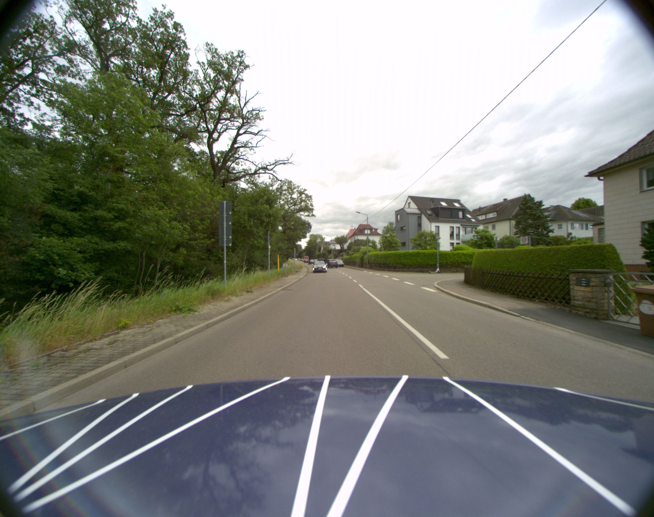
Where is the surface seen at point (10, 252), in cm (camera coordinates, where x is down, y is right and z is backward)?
(-27, -968, -701)

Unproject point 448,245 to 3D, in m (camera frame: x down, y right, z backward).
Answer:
(-2.72, 21.09, -40.22)

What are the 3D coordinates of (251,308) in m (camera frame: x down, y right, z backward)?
(1.64, -2.70, -8.05)

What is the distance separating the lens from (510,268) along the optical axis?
9085 mm

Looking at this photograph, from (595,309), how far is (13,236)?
16.8 meters

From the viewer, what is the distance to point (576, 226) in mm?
47274

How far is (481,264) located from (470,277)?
0.82 m

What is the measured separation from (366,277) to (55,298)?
55.3 ft

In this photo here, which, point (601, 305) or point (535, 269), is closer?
point (601, 305)

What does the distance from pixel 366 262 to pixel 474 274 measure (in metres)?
24.0

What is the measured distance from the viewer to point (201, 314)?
23.1 feet

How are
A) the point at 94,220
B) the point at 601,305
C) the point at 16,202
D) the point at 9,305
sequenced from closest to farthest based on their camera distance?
the point at 601,305
the point at 16,202
the point at 9,305
the point at 94,220

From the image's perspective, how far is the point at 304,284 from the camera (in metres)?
15.8

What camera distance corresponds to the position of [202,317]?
22.3 ft

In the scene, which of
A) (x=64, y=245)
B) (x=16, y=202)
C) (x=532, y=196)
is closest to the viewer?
(x=16, y=202)

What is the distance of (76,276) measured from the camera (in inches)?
348

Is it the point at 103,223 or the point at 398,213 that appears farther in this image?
the point at 398,213

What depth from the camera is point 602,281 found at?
5.28 meters

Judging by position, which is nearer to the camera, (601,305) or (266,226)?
(601,305)

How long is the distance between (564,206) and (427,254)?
160ft

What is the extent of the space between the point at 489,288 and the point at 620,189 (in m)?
11.3

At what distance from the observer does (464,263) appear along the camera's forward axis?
2605 centimetres

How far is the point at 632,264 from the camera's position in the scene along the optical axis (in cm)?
1233
